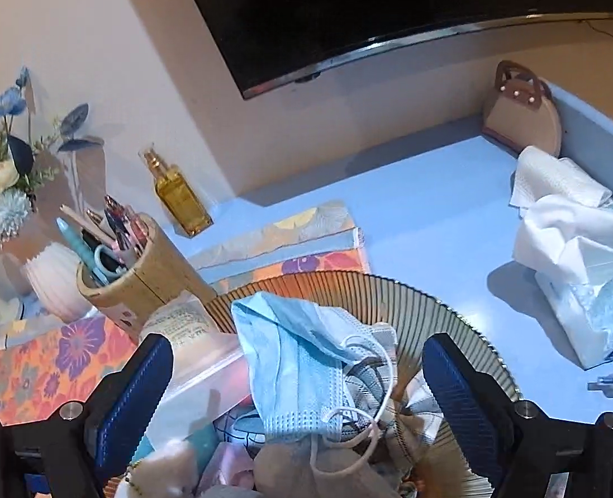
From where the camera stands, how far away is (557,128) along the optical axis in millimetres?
289

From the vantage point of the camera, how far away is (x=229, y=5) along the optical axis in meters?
0.238

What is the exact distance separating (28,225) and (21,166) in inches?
3.02

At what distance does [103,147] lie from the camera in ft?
1.346

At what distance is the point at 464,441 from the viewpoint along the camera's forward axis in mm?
74

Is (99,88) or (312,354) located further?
(99,88)

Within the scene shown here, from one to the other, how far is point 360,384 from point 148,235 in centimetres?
19.8

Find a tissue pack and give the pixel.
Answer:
(610, 271)

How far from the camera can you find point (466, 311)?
259 millimetres

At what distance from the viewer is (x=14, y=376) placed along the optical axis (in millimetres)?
387

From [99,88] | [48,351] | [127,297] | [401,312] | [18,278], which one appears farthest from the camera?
[18,278]

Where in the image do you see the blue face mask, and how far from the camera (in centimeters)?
(297,367), 16.9 centimeters

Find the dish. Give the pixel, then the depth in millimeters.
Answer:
(448,315), 180 millimeters

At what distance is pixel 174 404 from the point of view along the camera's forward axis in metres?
0.171

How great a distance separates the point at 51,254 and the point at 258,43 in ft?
1.220

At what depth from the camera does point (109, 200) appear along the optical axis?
26.2 cm

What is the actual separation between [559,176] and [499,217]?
78 millimetres

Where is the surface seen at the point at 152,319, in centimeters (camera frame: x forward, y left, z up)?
(22.5, 10.9, -5.1)

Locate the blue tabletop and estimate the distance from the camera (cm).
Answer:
(431, 205), 35.2 cm

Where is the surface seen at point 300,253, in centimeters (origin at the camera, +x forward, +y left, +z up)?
(35.9, 0.6, -0.5)

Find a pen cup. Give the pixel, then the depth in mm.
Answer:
(135, 271), 239 mm

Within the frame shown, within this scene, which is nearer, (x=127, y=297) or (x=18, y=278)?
(x=127, y=297)
